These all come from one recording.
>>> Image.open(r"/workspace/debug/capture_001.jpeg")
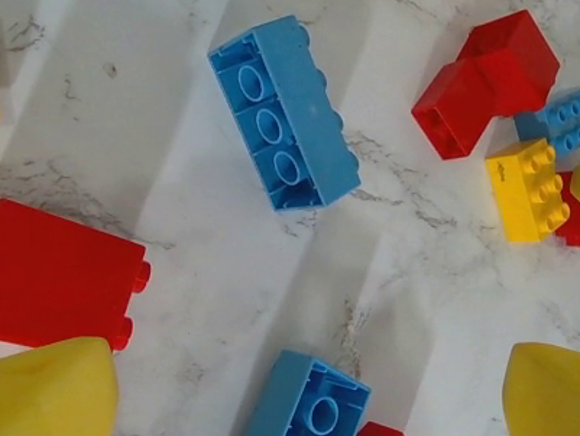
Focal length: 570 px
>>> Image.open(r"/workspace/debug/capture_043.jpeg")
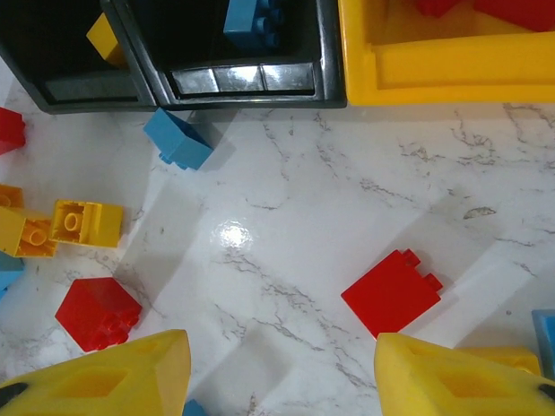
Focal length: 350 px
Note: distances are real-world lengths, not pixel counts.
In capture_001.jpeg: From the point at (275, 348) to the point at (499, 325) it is 14.1 centimetres.
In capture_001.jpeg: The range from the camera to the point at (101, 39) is 18.1 centimetres.
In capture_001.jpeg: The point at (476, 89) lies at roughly 27.0 centimetres from the camera.
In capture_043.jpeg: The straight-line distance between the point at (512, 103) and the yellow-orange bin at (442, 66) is 5.3 centimetres.
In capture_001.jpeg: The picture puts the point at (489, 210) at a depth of 29.6 centimetres.
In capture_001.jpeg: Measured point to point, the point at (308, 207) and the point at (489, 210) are 13.9 centimetres apart.
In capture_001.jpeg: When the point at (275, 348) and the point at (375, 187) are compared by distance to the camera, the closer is the point at (275, 348).
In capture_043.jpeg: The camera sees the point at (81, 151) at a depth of 29.8 centimetres.
